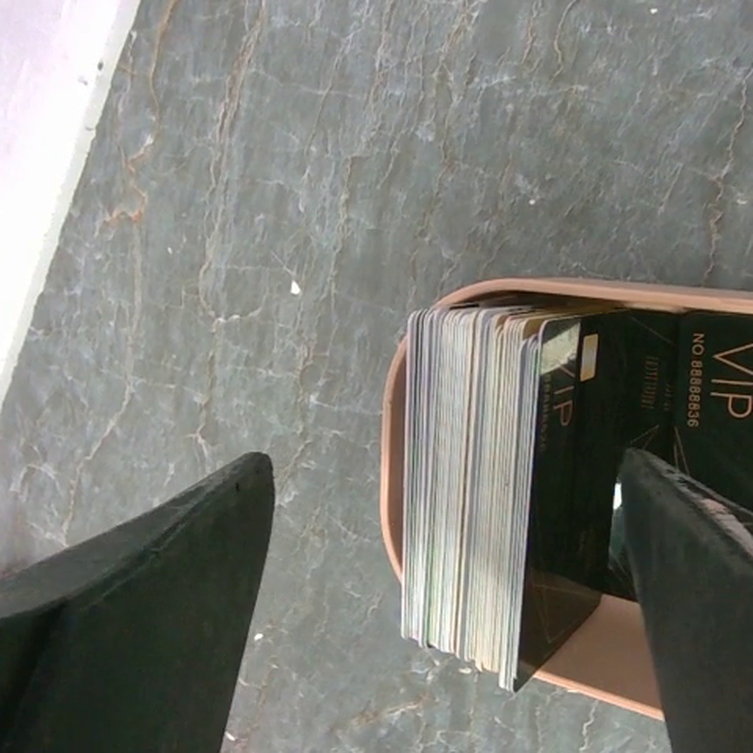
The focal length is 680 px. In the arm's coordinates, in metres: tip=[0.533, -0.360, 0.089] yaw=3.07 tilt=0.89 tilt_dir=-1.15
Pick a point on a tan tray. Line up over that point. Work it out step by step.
Tan tray: at (596, 665)
Going straight down, the gripper lands at: (460, 456)
Error right in the image ≈ 0.025 m
Error up in the image ≈ -0.058 m
Image right, in the arm's axes = (cos(yaw), sin(yaw)) = (cos(3.07), sin(3.07)) = (-0.997, 0.072)
Image up, in the arm's axes = (-sin(yaw), cos(yaw)) = (-0.072, -0.997)
Move = error right * image right + error up * image up = 0.025 * (-0.997, 0.072) + (-0.058) * (-0.072, -0.997) = (-0.021, 0.060) m
Goal = tip + move = (0.533, -0.360) + (-0.021, 0.060) = (0.512, -0.300) m
Distance to move = sqrt((-0.021)^2 + 0.060^2) = 0.064 m
Lined up already (within 0.02 m)? 0.064 >= 0.02, so no
